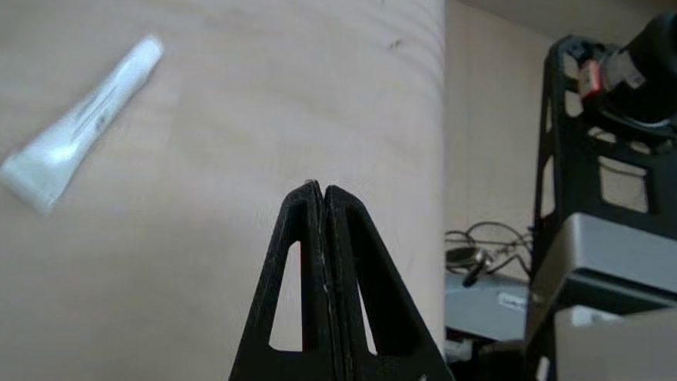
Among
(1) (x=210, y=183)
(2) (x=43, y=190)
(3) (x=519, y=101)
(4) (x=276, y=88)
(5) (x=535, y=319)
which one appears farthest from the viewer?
(3) (x=519, y=101)

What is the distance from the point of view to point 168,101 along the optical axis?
0.19 metres

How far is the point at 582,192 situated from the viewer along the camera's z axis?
48.9 cm

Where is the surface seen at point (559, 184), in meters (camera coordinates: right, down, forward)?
(0.201, -0.004, 0.489)

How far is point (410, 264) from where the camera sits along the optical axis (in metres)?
0.20

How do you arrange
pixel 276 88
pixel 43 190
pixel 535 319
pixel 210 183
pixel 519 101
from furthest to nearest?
pixel 519 101
pixel 535 319
pixel 276 88
pixel 210 183
pixel 43 190

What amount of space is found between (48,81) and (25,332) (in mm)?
92

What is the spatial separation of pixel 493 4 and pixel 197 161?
1.49m

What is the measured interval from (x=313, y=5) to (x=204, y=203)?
115mm

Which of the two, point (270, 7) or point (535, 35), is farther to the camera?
point (535, 35)

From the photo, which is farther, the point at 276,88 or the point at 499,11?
the point at 499,11

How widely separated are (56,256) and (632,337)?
1.223 ft

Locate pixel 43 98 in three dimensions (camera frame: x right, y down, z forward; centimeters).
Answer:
(-10.8, -3.4, 17.3)

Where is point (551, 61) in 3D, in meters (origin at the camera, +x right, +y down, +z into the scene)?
(0.221, -0.135, 0.565)

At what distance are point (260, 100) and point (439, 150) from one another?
3.36 inches

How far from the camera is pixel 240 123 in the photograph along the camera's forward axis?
19.9cm

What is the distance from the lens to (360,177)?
0.21m

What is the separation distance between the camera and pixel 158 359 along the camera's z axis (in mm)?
152

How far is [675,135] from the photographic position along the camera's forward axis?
548mm

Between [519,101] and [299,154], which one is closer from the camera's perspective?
[299,154]

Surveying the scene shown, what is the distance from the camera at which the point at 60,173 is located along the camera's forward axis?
0.520 feet

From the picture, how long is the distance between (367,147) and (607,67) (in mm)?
407

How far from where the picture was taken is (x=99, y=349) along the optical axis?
0.482 feet
